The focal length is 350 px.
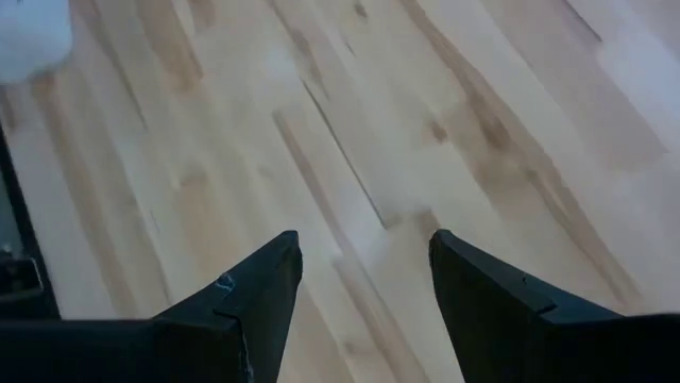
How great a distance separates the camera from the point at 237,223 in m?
0.34

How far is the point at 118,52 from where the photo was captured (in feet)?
1.33

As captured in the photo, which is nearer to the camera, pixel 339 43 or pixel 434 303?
pixel 434 303

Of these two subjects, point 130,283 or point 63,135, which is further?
point 63,135

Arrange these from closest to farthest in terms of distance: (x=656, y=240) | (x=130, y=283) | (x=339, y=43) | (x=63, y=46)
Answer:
(x=656, y=240) < (x=339, y=43) < (x=130, y=283) < (x=63, y=46)

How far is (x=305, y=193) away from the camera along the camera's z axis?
1.080 ft

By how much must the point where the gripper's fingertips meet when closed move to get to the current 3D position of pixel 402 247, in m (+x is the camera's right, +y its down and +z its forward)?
(0.045, 0.030, 0.193)

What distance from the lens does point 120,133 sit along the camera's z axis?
1.282 feet

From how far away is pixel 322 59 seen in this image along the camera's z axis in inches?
13.40

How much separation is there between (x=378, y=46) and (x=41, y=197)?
1.395 ft

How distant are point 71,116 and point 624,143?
566 mm

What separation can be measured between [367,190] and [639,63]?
240mm

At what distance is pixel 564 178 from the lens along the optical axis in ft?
0.91

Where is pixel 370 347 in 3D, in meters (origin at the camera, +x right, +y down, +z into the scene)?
(0.028, 0.135, 0.299)

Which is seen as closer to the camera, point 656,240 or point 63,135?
point 656,240

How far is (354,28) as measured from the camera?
0.34 metres

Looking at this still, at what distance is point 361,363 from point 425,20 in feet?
1.03

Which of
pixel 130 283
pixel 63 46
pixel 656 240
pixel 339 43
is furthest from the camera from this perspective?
pixel 63 46

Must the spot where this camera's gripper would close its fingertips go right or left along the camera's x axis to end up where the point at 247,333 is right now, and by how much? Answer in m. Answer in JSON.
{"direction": "left", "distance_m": 0.026}

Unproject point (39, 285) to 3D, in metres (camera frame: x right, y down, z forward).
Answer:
(-0.327, 0.103, 0.375)

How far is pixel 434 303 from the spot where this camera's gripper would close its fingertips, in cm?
20.9

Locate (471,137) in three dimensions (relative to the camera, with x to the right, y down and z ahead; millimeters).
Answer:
(115, -46, 298)

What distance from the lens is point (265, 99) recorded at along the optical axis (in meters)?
0.35

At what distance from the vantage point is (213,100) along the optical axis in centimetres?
36.6

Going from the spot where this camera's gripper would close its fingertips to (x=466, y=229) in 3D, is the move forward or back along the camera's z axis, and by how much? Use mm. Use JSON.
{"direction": "forward", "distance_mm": 182}

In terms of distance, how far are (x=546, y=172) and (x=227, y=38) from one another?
13.25 inches
